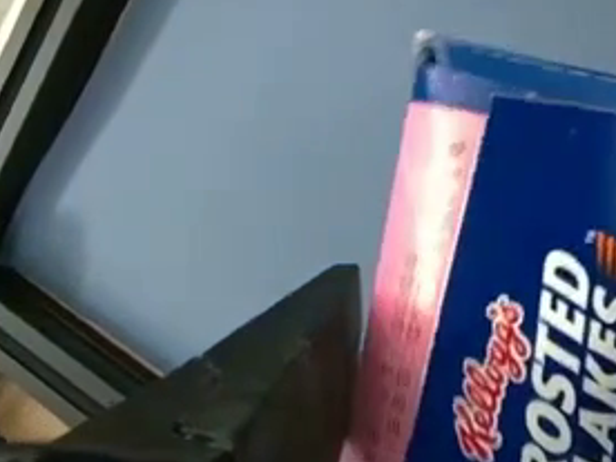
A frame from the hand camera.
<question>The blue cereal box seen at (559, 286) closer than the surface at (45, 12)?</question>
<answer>Yes.</answer>
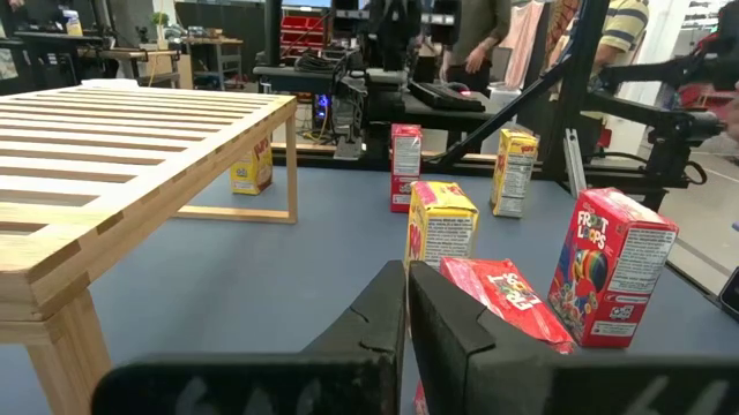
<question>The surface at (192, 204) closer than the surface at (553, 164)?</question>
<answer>Yes.</answer>
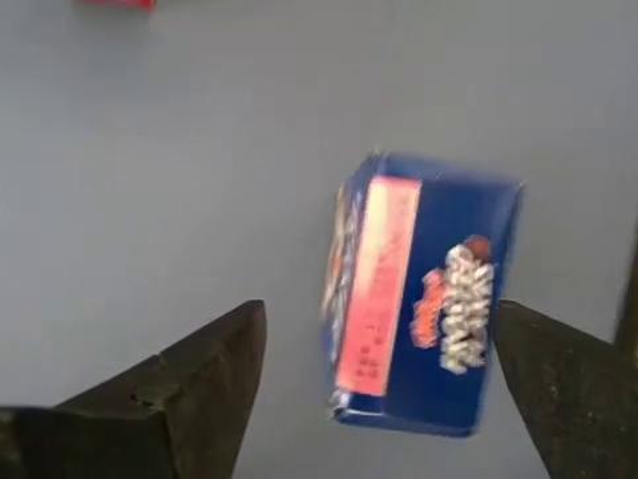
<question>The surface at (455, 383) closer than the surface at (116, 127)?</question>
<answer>Yes.</answer>
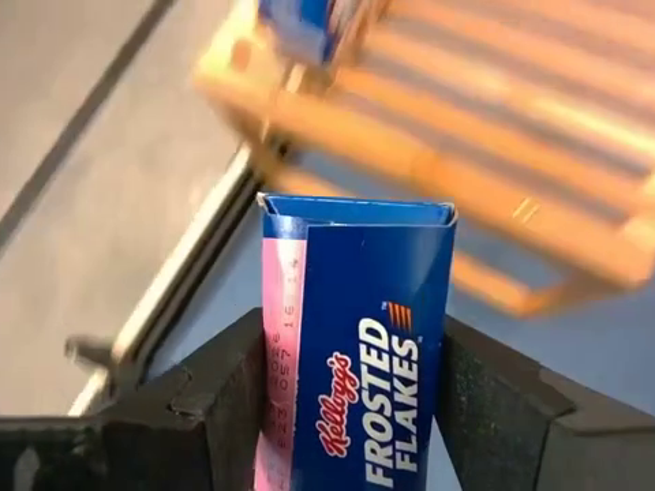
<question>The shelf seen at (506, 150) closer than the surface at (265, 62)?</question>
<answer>Yes.</answer>
